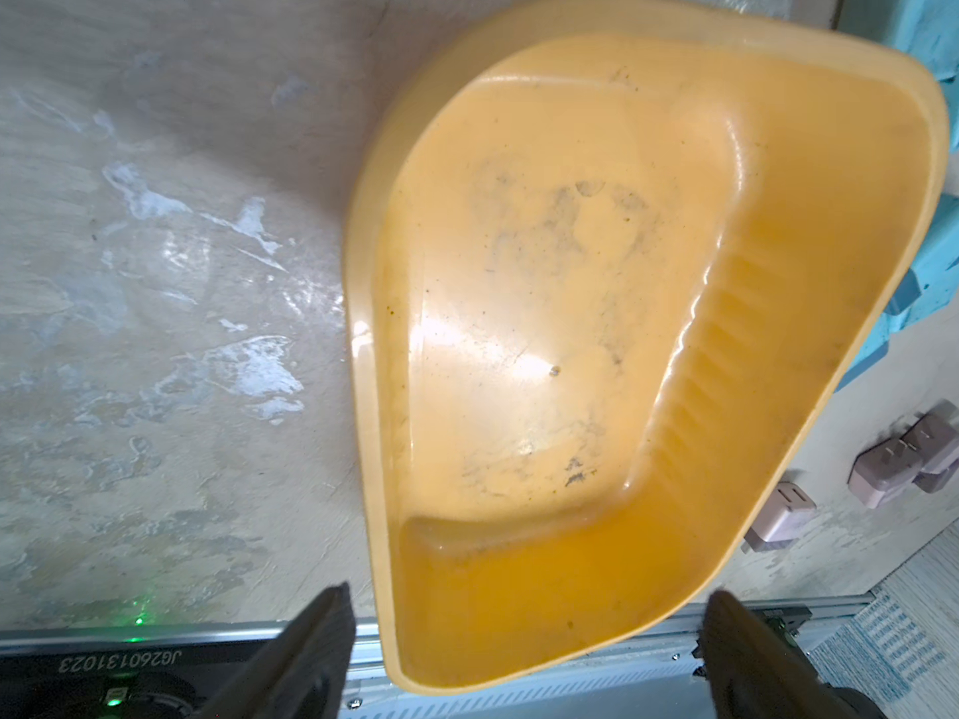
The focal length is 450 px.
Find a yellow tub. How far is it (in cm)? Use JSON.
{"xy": [647, 191], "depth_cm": 16.4}
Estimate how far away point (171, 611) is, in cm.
20.3
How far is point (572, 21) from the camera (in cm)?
7.2
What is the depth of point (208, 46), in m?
0.11
